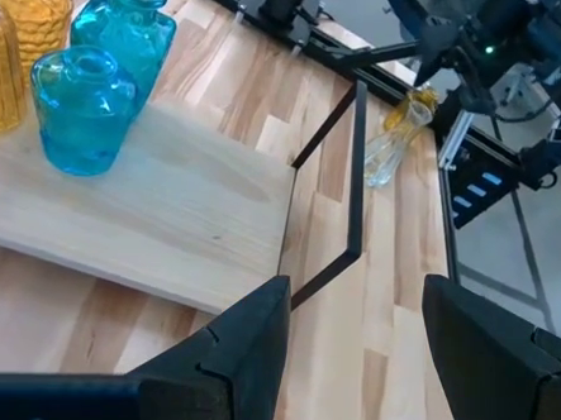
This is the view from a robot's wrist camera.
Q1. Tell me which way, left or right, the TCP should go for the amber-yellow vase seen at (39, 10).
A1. left

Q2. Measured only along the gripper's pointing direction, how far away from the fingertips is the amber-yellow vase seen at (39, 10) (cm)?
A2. 24.8

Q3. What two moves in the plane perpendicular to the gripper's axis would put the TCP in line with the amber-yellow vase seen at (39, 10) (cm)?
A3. left 22.9; up 10.3

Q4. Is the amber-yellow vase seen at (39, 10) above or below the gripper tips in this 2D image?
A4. above

